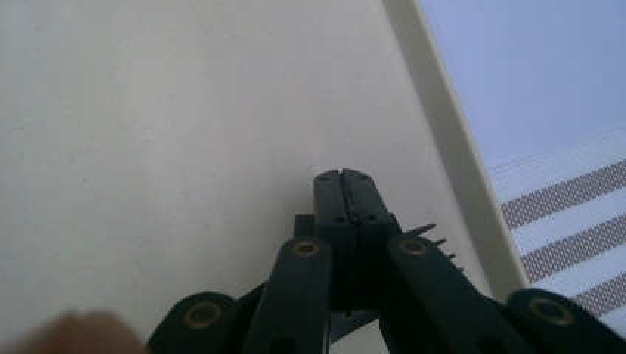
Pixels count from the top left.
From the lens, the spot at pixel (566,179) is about 14.7cm away.
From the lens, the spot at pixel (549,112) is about 15.3cm away.
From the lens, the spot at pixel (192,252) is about 10.7cm away.
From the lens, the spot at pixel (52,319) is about 9.5cm away.
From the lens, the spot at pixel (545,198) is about 14.3cm away.
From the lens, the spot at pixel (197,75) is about 11.9cm away.
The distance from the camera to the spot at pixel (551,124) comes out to 15.2cm.
